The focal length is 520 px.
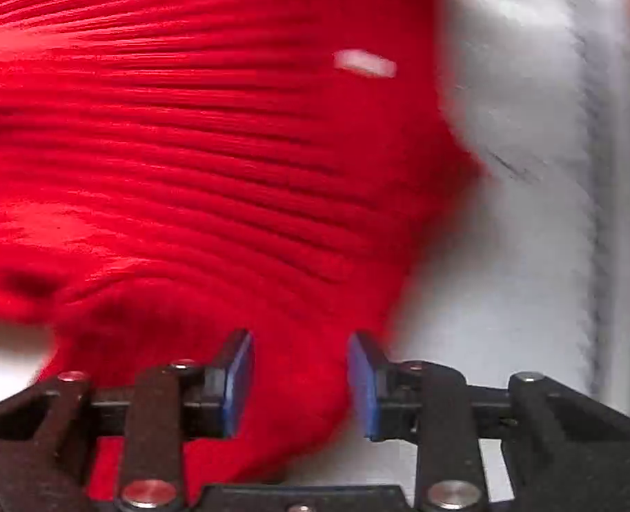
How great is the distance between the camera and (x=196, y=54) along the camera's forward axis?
207mm

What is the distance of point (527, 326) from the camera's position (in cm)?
19.7

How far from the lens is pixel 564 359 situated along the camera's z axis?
0.633ft

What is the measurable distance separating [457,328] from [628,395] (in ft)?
0.28

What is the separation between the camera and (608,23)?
21.5 centimetres

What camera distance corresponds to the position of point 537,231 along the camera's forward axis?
202mm

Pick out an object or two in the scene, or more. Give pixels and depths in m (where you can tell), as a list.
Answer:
- white sheet (515, 70): 0.216 m
- small white label (364, 63)

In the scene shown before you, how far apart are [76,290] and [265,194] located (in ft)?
0.28

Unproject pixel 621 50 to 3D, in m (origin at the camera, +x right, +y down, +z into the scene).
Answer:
(0.156, -0.102, 0.212)

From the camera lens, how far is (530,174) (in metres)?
0.21

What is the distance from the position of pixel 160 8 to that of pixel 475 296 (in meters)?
0.19

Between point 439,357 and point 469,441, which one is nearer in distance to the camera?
point 469,441

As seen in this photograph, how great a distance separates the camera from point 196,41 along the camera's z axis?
0.678ft

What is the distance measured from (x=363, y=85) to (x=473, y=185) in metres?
0.06

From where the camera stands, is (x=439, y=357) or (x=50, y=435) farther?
(x=439, y=357)

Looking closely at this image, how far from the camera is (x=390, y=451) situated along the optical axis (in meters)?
0.20

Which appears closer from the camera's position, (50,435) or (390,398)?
(50,435)

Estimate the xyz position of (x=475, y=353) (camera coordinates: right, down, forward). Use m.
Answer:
(0.064, 0.040, 0.197)
